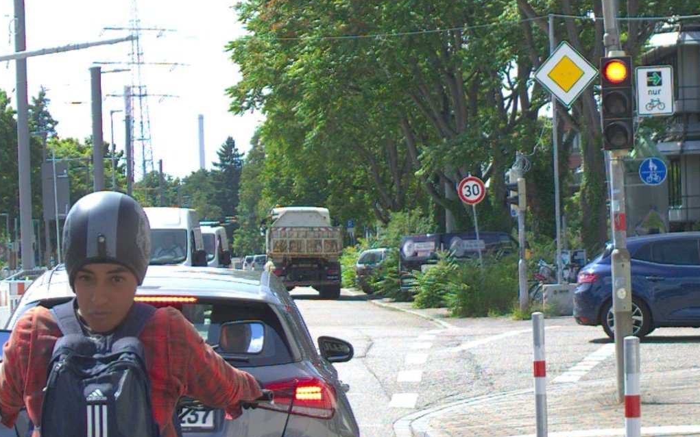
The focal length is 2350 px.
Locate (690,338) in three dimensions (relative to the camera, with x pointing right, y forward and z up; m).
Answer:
(4.63, 32.06, -1.63)

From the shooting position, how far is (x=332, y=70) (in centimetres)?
7225

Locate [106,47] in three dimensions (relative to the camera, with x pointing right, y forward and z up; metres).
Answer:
(-4.77, 46.12, 3.34)

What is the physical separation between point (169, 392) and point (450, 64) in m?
69.7

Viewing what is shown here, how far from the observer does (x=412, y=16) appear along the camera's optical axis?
215 feet

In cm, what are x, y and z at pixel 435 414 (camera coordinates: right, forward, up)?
(80, 2188, -181)

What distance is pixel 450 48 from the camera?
74.9 metres

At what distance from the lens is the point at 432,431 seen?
20.2m

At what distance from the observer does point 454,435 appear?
60.0 ft

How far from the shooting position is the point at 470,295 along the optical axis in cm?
5155

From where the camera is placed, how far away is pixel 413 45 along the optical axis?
6562 centimetres

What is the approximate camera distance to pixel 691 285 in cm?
3110

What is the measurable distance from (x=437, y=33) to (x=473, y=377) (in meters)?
39.3

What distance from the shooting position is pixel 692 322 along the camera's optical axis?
31171 millimetres
